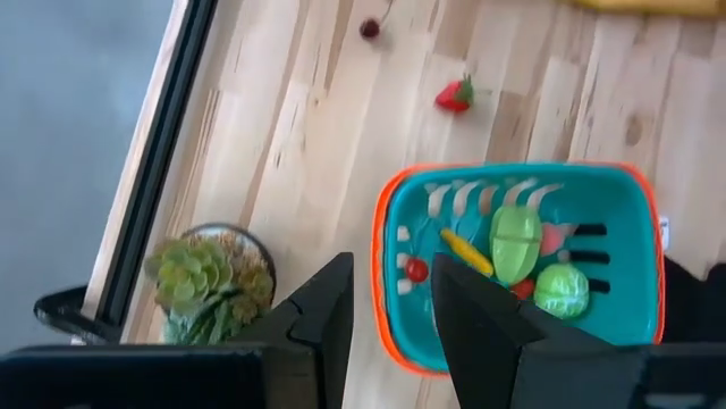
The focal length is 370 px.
1. Any idea how far the cherry @ 416,270 is from the potted succulent @ 210,268? A rough figure will do. Spell it out.
nineteen centimetres
2. How wide should I open the fingers to get around the strawberry @ 455,98? A rough figure will do. Spell it out.
four centimetres
3. Depth of the cherry @ 416,270 from the viewer? A rough figure will do. Spell it out.
thirty-six centimetres
4. Which is farther away in this picture, the potted succulent or the strawberry @ 455,98?
the strawberry
